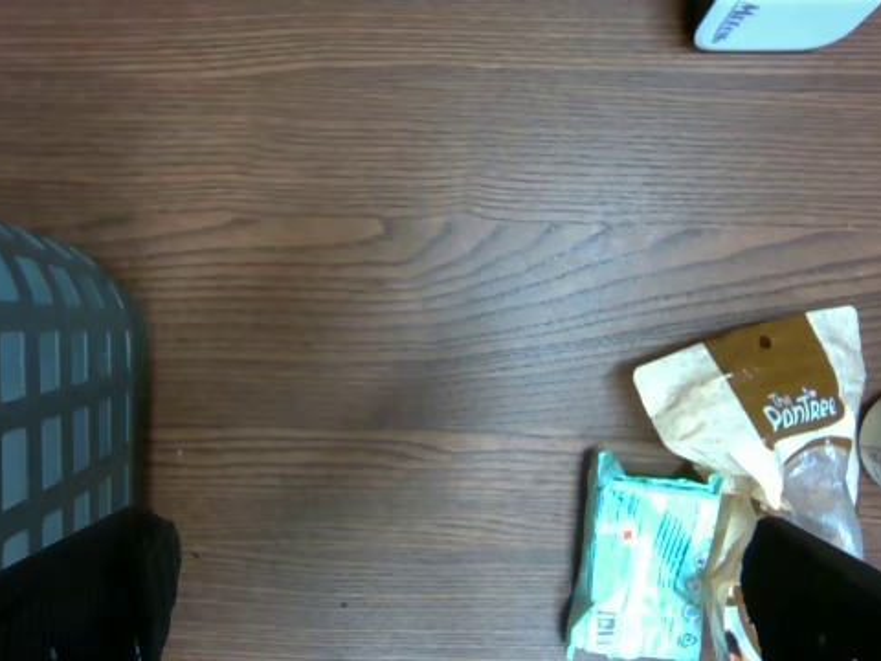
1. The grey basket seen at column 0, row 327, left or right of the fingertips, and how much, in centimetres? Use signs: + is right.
-15.0
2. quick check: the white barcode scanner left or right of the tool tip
right
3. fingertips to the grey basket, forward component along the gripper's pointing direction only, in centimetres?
10.5
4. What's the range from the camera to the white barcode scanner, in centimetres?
32.8
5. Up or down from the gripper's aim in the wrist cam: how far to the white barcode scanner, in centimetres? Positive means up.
7.6
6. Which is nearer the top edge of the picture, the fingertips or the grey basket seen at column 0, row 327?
the grey basket seen at column 0, row 327
